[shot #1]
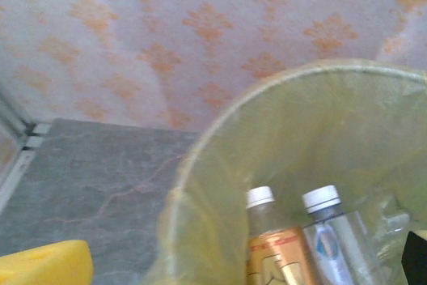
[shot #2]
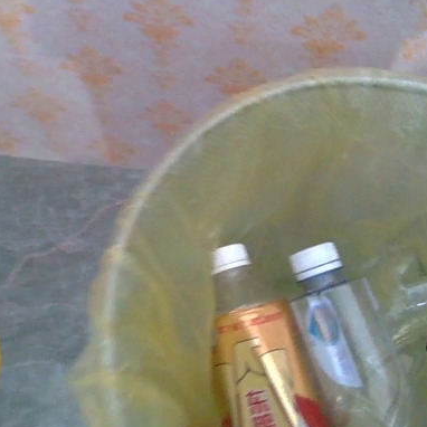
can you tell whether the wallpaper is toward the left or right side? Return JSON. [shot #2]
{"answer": "left"}

